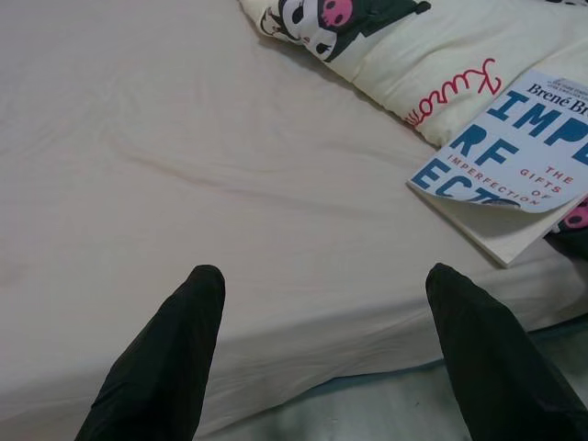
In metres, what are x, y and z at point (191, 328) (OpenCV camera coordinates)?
(-0.022, 0.022, 0.078)

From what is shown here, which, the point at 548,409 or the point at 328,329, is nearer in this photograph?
the point at 548,409

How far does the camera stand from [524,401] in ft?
0.206

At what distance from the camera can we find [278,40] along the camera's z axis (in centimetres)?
62.6

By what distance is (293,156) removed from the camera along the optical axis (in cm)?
48.5

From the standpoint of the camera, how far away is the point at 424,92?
47.6 cm

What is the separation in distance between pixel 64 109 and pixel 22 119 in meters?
0.056

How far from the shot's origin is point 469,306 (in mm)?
85

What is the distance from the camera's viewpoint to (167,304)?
0.273 feet

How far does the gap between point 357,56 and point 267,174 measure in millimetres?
209

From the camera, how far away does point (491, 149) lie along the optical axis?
0.425m

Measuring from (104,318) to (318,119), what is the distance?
0.358m

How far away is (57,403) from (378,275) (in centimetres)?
35.5

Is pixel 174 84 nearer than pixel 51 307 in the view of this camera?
No

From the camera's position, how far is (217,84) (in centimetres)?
56.9

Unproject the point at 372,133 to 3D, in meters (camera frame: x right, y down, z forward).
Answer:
(0.102, -0.117, 0.505)

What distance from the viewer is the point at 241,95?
55.4 cm

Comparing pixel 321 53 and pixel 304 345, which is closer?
pixel 304 345

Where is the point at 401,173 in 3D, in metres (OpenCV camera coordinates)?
(0.130, -0.059, 0.466)

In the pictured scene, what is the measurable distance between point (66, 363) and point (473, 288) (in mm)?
389

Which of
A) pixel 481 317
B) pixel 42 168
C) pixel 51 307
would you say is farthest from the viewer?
pixel 42 168

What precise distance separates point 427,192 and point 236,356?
276mm

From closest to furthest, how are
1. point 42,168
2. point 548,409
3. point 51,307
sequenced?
point 548,409 < point 51,307 < point 42,168
